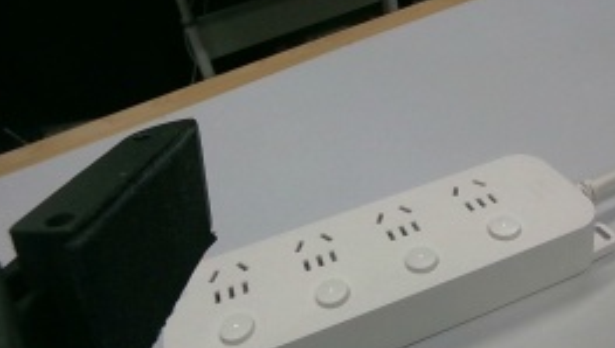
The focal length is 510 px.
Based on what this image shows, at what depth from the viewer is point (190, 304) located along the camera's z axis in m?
0.240

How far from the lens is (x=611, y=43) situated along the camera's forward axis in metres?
0.417

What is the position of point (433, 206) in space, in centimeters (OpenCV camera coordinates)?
(6.5, 1.7, 25.3)

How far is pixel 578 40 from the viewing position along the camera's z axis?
17.25 inches

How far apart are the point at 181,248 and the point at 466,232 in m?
0.171

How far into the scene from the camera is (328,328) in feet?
0.691

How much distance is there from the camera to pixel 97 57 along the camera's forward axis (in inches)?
69.37

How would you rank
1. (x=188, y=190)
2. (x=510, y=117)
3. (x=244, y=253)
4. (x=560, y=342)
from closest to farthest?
(x=188, y=190) < (x=560, y=342) < (x=244, y=253) < (x=510, y=117)

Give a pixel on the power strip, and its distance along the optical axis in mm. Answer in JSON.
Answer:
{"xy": [377, 267], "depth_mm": 230}

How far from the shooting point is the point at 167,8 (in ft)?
5.723

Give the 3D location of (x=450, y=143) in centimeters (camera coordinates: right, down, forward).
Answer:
(10.2, -2.2, 35.1)

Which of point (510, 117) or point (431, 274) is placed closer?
point (431, 274)

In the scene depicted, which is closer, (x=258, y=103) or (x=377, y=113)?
(x=377, y=113)

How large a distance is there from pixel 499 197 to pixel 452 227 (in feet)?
0.104

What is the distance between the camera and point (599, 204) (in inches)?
10.37

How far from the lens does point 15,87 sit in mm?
1758

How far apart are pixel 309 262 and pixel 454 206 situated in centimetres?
7.7

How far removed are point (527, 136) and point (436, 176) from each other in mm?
75
